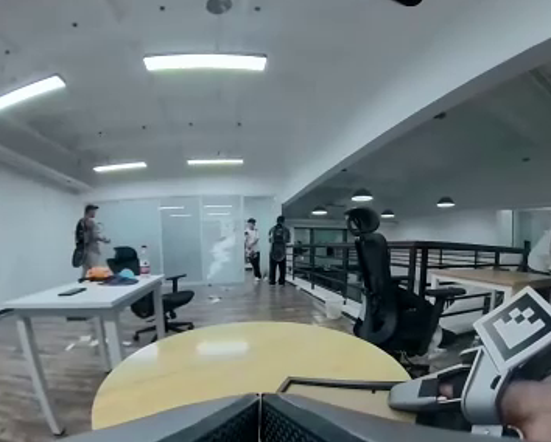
Where along the depth axis is the spot at pixel x=61, y=280, counting from the camera?
1: 2.8 meters 2: 6.0 meters 3: 8.9 meters 4: 4.1 meters
4

Which has the larger depth value, the spot at pixel x=229, y=213 or the spot at pixel x=293, y=360?
1: the spot at pixel x=293, y=360 2: the spot at pixel x=229, y=213
2

Could you estimate how far the spot at pixel x=280, y=235 is from the camera?
1: 5.3 meters 2: 9.7 meters 3: 17.7 meters
1

For this image, determine the depth of the spot at pixel x=190, y=115.
1: 9.8 meters 2: 4.7 meters 3: 20.2 meters
2

Find the depth of the spot at pixel x=393, y=313.
1: 0.6 meters 2: 1.1 meters
2

Measure how far the spot at pixel x=61, y=280 and the spot at pixel x=190, y=115 are from each other.
1: 26.1 meters 2: 14.8 meters 3: 8.3 meters 4: 4.7 meters
4

What's the camera's distance to the spot at pixel x=226, y=210?
1: 3.1 meters 2: 10.9 meters 3: 5.8 meters
3

Please compute the straight-line distance between the spot at pixel x=229, y=213 and the spot at pixel x=393, y=313.
1: 10.3 meters 2: 5.1 meters 3: 2.5 meters 4: 1.2 meters
2

